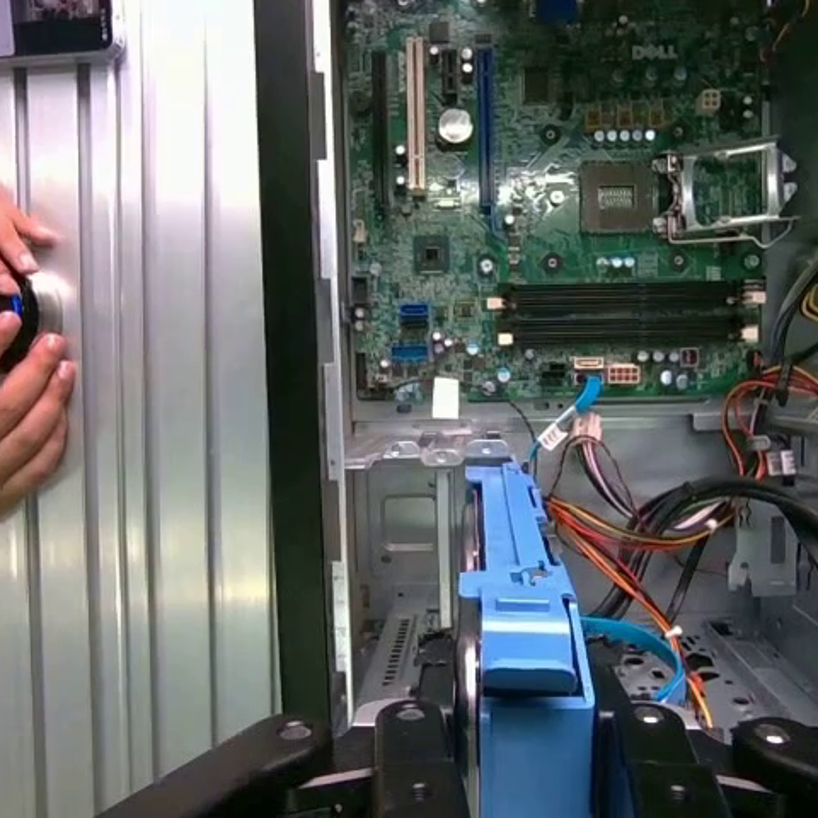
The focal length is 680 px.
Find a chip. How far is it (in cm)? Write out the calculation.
Pixel: (616, 188)
Edges: (581, 197), (655, 197)
Apparent size = 655 - 581 = 74 px
Physical size ≈ 4.3 cm
Distance from the camera = focal length × physical size / apparent size = 680 × 4.3 / 74 = 39.5 cm
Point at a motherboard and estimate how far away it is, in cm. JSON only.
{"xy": [537, 254], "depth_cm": 39.6}
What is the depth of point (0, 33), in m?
0.40
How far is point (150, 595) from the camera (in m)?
0.43
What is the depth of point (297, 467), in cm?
25.0
